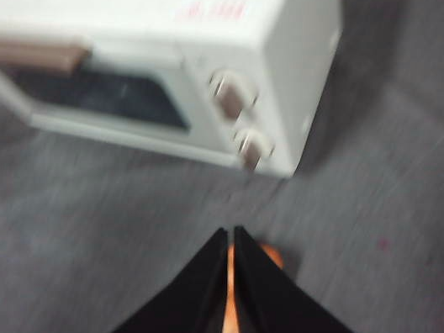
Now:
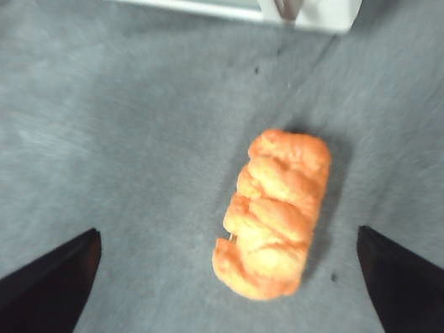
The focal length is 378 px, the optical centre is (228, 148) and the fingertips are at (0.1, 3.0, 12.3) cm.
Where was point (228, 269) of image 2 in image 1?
out of view
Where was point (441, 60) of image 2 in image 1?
[359, 197]
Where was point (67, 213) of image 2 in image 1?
[65, 309]
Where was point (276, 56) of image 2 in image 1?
[243, 188]
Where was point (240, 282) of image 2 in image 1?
out of view
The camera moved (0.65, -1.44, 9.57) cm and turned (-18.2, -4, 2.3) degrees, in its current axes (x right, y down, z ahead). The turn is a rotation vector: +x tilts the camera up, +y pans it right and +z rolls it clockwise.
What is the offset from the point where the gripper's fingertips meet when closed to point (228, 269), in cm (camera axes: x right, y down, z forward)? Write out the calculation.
Same point in image 1: out of view, so can't triangulate
Estimated depth: about 23.4 cm
Right of the camera = (x - centre x) * depth / focal length = (228 - 228) * 23.4 / 378 = 0.0 cm
Down from the camera = (y - centre y) * depth / focal length = (269 - 148) * 23.4 / 378 = 7.5 cm
From the fingertips = (right, down, depth) - fingertips = (0.0, 7.5, 23.4) - (0.1, 3.0, 12.3) = (-0.1, 4.5, 11.1) cm
Between the fingers? no
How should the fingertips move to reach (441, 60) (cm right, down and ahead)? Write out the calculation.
Same point in image 1: (359, 197)
Lens distortion: small
Without the rotation = (359, 197) rotated by (18.2, 4, -2.3) degrees = (391, 69)
Parallax in x = 391 - 441 = -50 px
Pixels from centre = 391 - 228 = 163 px
Depth = (focal length * move right - pixels from centre * move ahead) / parallax = (378 * 0.65 - 163 * 9.57) / (-50) = (245.7 - 1559.91) / (-50) = -1314.21 / (-50) = 26.3 cm
Right of the camera: about 14.7 cm
Down from the camera: about -6.1 cm
From the fingertips = (right, down, depth) - fingertips = (14.7, -6.1, 26.3) - (0.1, 3.0, 12.3) = (14.6, -9.1, 14.0) cm
Between the fingers? no
